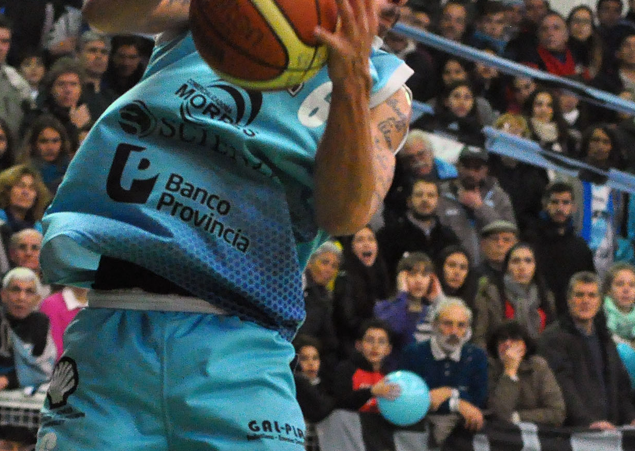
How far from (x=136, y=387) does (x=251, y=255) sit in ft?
1.24

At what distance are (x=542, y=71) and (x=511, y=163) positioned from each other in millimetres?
927

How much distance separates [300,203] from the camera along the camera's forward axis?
4126 mm

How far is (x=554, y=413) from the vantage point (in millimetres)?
11856

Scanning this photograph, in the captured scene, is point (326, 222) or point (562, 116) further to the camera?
point (562, 116)

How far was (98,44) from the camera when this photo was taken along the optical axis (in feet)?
45.0

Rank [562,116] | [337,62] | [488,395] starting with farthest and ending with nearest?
[562,116], [488,395], [337,62]

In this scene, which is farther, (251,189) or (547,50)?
(547,50)

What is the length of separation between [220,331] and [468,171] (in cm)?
959

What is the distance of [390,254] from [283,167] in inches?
346

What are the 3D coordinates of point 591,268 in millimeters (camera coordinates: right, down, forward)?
(1978, 311, 13316)

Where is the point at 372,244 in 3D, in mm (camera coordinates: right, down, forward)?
(361, 123, 12218)

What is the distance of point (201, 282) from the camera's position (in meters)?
3.98

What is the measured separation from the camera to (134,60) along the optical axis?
551 inches

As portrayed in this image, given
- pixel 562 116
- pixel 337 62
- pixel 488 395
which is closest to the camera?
pixel 337 62

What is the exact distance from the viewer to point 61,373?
159 inches

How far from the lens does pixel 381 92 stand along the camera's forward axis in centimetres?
413

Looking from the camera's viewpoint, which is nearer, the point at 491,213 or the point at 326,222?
the point at 326,222

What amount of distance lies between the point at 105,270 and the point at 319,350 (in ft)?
24.2

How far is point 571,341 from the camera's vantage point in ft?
39.7

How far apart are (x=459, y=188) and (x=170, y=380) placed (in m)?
9.74

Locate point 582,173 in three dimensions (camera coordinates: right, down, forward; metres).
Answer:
(1.98, -0.39, 13.77)

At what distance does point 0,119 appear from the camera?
12.5m
